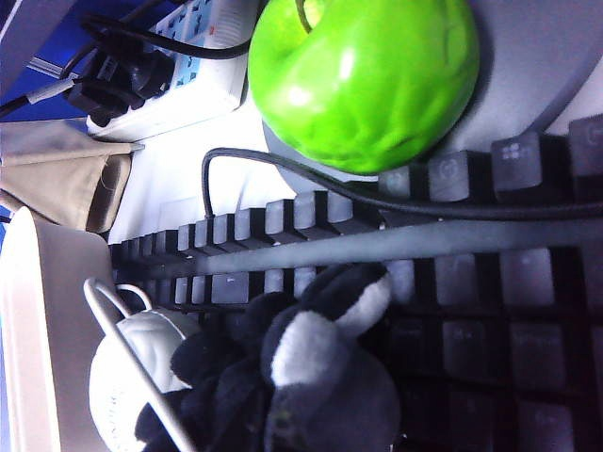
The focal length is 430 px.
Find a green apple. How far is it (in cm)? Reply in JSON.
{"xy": [361, 87], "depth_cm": 12.5}
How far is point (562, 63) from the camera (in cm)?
14.6
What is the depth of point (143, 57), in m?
0.332
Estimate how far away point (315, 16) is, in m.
0.135
